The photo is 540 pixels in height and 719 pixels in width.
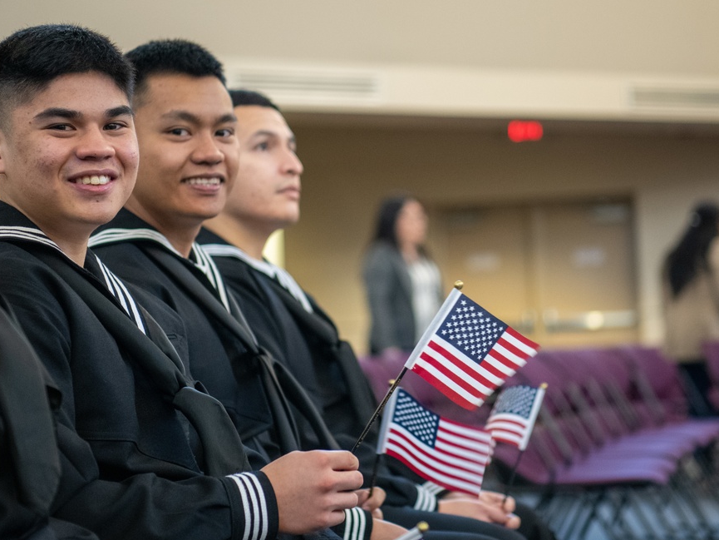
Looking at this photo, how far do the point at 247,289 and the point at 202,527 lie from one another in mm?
1260

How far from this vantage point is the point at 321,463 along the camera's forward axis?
172 cm

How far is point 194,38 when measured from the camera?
7.66 m

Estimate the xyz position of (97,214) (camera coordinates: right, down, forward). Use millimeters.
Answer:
(-473, -101, 1786)

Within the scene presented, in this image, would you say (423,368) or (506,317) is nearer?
(423,368)

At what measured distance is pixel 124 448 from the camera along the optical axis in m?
1.63

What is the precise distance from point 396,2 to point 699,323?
3.59 metres

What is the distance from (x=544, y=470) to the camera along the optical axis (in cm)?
442

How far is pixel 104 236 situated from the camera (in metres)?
2.34

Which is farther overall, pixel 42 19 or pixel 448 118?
pixel 448 118

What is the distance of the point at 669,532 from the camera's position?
498cm

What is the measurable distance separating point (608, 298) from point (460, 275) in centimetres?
162

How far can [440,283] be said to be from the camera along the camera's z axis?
732 centimetres

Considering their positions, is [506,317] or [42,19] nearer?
[42,19]

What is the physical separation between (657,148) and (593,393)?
5.48 m

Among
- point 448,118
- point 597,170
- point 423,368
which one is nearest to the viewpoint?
point 423,368

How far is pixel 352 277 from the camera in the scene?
1066 cm

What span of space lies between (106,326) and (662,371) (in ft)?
19.6

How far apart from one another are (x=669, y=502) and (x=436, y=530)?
4.68 metres

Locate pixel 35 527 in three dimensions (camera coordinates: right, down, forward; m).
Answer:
(-0.44, 0.35, 1.33)

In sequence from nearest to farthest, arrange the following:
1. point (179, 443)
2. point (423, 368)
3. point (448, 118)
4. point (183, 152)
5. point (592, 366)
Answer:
point (179, 443) → point (423, 368) → point (183, 152) → point (592, 366) → point (448, 118)

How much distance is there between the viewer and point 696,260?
791 cm

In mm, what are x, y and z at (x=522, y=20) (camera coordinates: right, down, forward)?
(1400, -2143, 8526)
